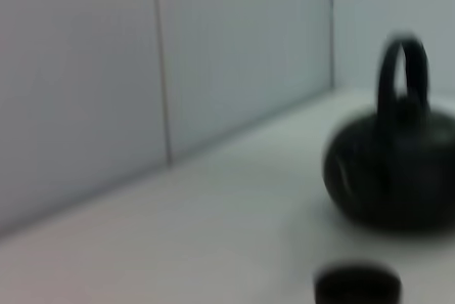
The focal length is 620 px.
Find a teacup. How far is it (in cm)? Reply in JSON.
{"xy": [359, 299], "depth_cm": 38.5}
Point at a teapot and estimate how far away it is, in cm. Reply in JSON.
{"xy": [408, 170], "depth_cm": 45.9}
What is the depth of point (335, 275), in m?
0.386
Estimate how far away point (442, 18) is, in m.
0.919
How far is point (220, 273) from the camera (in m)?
0.447
